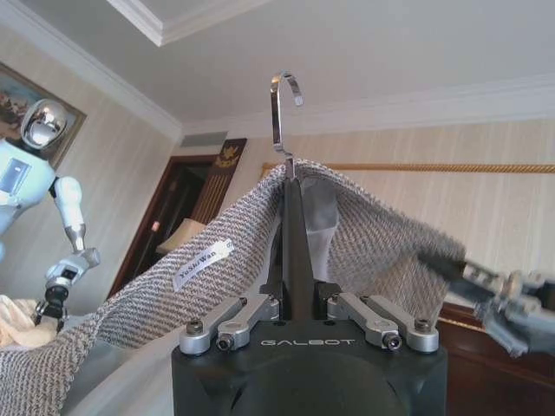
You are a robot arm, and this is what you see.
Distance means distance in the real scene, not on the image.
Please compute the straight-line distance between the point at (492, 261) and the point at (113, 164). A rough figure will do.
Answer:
3.4 metres
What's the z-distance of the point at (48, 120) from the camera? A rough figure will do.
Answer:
1.4 metres
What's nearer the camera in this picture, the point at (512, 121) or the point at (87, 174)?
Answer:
the point at (512, 121)
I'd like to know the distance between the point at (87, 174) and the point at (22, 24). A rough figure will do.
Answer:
1.3 metres
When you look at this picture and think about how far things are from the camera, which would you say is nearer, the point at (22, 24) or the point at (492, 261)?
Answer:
the point at (492, 261)
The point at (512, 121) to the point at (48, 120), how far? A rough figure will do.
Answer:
2.3 metres
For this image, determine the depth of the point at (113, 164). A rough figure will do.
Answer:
3.5 metres
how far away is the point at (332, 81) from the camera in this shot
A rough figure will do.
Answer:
2.5 metres
